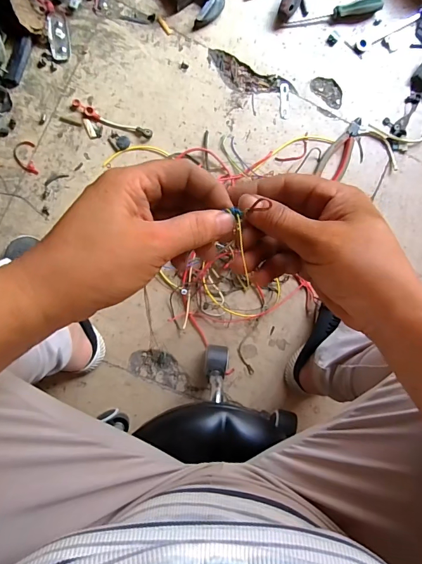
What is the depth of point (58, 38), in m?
0.627
